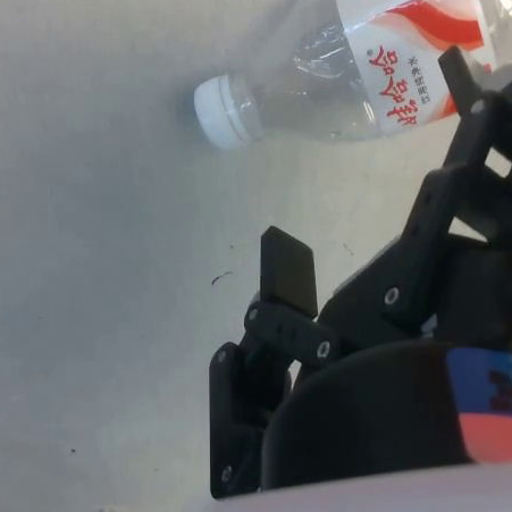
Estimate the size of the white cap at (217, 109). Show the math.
Real span ≈ 3.1 cm
Opposite edges: (207, 81), (232, 149)
Apparent span = √((232 − 207)² + (149 − 81)²) = 72 px
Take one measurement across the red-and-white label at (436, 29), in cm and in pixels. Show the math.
Real span ≈ 4.8 cm
Opposite edges: (354, 56), (483, 15)
Apparent span = √((483 − 354)² + (56 − 15)²) = 135 px
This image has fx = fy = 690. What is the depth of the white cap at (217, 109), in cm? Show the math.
Distance from the camera = focal length × real span ÷ apparent span = 690 × 3.1 ÷ 72 = 29.7 cm
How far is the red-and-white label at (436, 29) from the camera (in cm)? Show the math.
Distance from the camera = focal length × real span ÷ apparent span = 690 × 4.8 ÷ 135 = 24.5 cm
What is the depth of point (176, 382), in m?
0.473
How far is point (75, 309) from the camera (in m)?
0.426
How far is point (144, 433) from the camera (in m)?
0.510
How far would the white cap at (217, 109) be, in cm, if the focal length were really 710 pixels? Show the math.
Distance from the camera = focal length × real span ÷ apparent span = 710 × 3.1 ÷ 72 = 30.6 cm
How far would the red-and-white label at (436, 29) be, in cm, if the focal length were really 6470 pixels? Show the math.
Distance from the camera = focal length × real span ÷ apparent span = 6470 × 4.8 ÷ 135 = 230.0 cm
